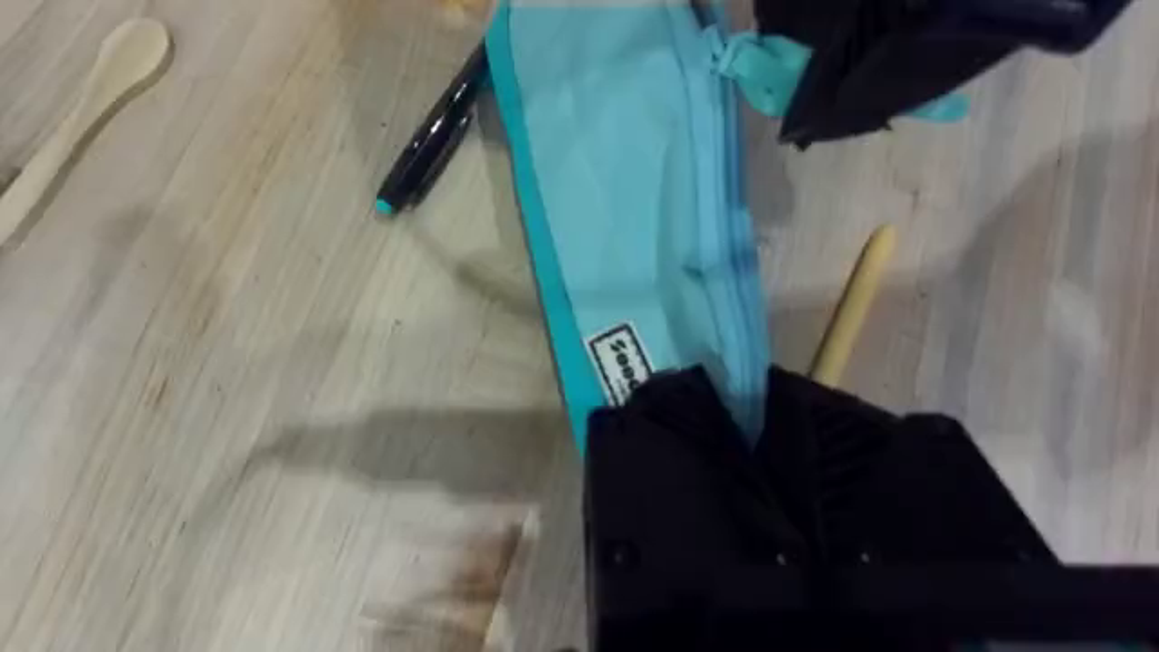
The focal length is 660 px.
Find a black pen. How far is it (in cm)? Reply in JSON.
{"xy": [435, 125], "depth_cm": 27.7}
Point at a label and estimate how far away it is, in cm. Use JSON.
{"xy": [622, 363], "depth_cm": 21.6}
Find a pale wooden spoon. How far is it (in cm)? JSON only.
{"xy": [82, 100], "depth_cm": 27.1}
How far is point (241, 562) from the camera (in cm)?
23.8
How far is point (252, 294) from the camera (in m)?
0.261
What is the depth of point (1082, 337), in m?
0.290
